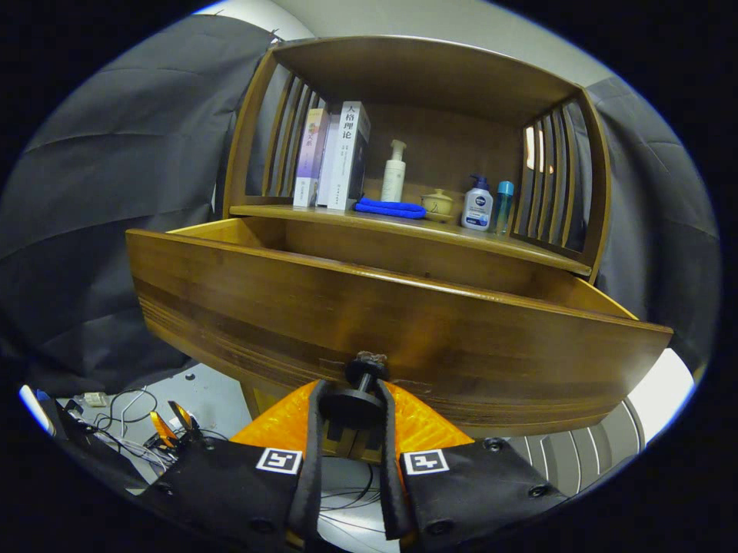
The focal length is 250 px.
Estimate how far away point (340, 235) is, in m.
0.395
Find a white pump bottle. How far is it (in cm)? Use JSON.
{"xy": [393, 173], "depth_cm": 46.2}
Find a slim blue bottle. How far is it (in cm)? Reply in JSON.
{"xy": [503, 206], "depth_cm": 44.6}
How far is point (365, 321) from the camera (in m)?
0.134
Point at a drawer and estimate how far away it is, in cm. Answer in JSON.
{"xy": [390, 322], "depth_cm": 13.1}
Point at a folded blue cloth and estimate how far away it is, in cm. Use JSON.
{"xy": [390, 207], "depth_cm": 43.4}
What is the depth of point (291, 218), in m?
0.296
